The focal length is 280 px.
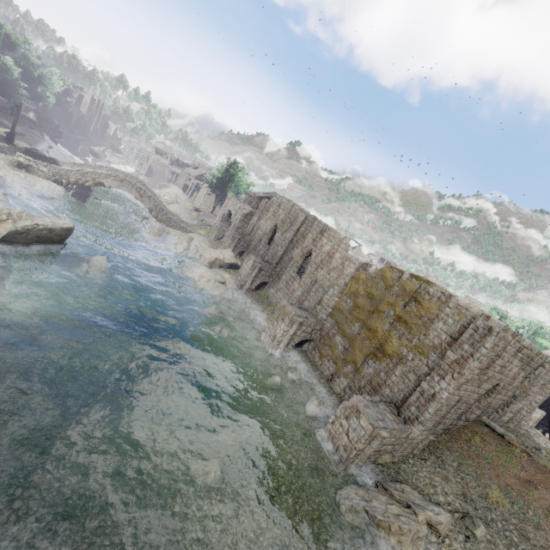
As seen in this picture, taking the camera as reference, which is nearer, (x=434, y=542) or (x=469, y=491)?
(x=434, y=542)

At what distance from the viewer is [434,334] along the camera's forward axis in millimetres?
15547

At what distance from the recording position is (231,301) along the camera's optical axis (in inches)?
1043

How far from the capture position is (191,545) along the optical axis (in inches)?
334

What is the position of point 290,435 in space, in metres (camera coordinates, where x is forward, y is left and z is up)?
(14.45, -0.79, -8.42)

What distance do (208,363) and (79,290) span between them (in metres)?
9.77

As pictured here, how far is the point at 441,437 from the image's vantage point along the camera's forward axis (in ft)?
55.5

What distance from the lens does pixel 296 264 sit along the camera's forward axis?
91.0 ft

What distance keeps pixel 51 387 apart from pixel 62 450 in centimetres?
309

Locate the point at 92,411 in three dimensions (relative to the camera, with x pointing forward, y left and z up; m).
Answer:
(11.17, 7.42, -5.53)

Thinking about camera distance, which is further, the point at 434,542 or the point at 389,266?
the point at 389,266

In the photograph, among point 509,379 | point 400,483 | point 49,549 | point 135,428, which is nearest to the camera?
point 49,549

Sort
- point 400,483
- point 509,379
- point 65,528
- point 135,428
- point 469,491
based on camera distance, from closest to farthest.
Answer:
point 65,528, point 135,428, point 400,483, point 469,491, point 509,379

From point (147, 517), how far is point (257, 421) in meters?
6.67

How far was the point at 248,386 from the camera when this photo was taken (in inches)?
666

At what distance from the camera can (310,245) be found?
2691 centimetres

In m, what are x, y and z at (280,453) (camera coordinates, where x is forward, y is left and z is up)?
(13.19, -0.27, -8.55)

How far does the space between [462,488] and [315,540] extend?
923cm

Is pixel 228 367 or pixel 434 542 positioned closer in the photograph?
pixel 434 542

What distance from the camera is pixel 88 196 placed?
33.2 m

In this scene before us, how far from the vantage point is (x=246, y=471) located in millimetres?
11594

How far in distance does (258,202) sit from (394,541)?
50466mm

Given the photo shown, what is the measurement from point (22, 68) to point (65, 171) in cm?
3246
